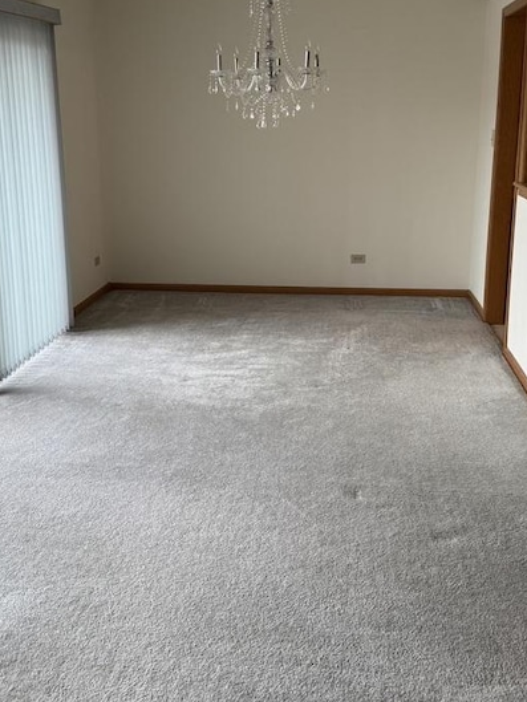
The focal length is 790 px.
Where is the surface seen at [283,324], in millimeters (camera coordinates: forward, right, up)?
(5705, 142, 197)

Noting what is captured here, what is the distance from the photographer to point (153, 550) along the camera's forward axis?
290cm

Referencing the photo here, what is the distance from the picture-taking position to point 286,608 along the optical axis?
2.59 meters

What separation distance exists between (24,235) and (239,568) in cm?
273

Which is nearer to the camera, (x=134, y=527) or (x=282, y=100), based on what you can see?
(x=134, y=527)

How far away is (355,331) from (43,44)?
2808 millimetres

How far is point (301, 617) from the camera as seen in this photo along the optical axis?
255cm

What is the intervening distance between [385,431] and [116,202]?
11.8 feet

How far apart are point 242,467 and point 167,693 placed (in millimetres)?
1367

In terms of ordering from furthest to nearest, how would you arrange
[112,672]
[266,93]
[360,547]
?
[266,93], [360,547], [112,672]

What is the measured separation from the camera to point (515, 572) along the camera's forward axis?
9.14 feet

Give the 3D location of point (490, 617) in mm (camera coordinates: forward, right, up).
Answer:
(2555, 703, -822)

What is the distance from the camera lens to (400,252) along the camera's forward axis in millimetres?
6378

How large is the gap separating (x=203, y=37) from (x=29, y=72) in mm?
1855

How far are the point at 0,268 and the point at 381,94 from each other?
3284 millimetres

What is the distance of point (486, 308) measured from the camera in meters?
5.68

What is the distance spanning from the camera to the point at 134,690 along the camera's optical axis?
2241 mm

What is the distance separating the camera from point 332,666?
7.69ft

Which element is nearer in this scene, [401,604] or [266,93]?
[401,604]

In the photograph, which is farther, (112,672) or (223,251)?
(223,251)

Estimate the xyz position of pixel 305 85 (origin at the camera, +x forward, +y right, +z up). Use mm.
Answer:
(5978, 331, 2063)

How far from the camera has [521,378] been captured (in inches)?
178

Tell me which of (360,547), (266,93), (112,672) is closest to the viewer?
(112,672)
